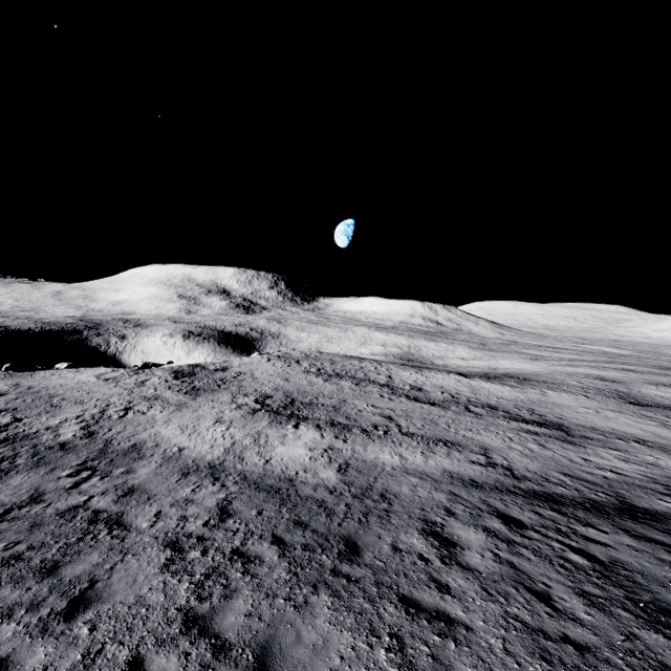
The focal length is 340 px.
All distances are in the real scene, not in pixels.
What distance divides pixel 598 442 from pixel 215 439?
2435 centimetres

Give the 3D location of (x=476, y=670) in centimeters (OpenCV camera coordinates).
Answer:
(220, 522, 523)

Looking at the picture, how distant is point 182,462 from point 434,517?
10.9 metres

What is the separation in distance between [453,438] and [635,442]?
43.6 ft

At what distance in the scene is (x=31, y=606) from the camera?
6.27m

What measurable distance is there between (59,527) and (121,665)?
621cm

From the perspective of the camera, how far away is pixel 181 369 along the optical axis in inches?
1544

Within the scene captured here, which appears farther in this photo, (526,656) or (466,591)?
(466,591)

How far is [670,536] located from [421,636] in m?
9.87

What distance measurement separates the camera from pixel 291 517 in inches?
405

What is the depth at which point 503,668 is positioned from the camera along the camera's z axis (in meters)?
5.29

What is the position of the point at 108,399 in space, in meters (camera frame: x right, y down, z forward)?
(-17.22, 4.89, 25.45)

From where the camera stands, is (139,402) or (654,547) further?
(139,402)

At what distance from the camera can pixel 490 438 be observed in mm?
21562

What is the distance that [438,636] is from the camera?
19.2 ft

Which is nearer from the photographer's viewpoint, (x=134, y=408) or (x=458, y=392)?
(x=134, y=408)

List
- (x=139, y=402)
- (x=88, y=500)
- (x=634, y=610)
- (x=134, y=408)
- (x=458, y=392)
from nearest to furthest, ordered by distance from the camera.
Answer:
(x=634, y=610) → (x=88, y=500) → (x=134, y=408) → (x=139, y=402) → (x=458, y=392)

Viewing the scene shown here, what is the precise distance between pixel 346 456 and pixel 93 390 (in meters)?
23.6

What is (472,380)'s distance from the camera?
153 feet

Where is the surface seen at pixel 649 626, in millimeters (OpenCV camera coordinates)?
(5963, 5525, 6371)

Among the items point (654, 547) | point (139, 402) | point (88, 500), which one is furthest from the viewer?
point (139, 402)

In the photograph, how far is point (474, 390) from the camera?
130 ft

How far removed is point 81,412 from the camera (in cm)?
2172
